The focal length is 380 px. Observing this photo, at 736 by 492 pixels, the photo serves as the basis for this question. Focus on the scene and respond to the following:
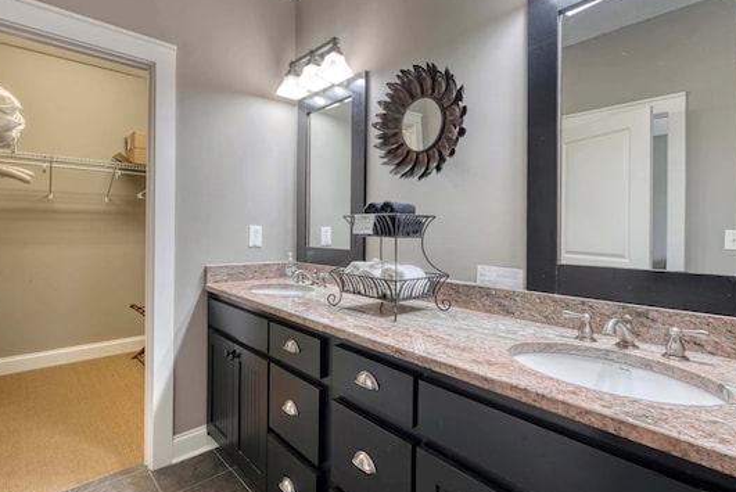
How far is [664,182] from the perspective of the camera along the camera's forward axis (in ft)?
3.36

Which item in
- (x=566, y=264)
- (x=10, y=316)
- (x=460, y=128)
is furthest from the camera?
(x=10, y=316)

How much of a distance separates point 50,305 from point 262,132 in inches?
99.7

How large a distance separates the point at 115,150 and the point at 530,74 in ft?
11.9

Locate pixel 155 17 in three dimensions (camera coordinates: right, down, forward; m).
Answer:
(-1.04, -1.13, 1.88)

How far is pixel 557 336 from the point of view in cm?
109

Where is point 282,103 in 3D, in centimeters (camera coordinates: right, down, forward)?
(-52, -88, 233)

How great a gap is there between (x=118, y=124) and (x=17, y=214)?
3.54 ft

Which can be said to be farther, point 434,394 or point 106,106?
point 106,106

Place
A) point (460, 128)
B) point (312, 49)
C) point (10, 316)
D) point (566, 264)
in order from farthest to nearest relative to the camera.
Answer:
point (10, 316) > point (312, 49) > point (460, 128) > point (566, 264)

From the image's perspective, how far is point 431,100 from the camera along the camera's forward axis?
1.60m

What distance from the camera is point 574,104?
1.18 metres

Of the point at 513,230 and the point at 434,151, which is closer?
the point at 513,230

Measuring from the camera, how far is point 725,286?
91 cm

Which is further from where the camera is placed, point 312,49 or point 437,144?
point 312,49

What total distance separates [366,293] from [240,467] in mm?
1063

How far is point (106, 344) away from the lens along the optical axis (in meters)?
3.52

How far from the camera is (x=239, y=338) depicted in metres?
1.75

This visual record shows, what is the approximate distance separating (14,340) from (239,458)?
2594 millimetres

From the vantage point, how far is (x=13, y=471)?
74.6 inches

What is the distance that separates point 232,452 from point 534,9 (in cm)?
220

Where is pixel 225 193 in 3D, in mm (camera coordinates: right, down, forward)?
(-784, -295, 2124)

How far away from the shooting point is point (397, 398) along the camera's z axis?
0.98m
